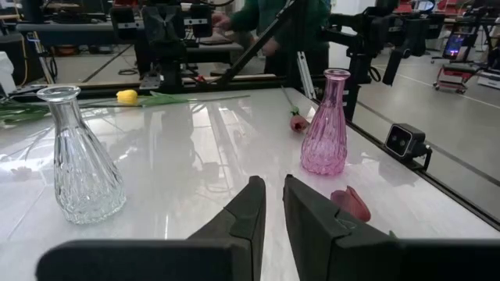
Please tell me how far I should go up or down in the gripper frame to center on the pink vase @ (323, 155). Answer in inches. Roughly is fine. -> 3 inches down.
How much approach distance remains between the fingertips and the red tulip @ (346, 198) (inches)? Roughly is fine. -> 6 inches.
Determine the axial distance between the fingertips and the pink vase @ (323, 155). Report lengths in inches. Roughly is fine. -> 10 inches.
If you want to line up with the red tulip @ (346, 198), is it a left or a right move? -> Right.
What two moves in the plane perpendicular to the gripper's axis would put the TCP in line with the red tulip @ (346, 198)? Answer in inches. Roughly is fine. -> 4 inches to the right, 4 inches down.
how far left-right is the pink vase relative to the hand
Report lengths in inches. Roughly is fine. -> 4 inches to the right.
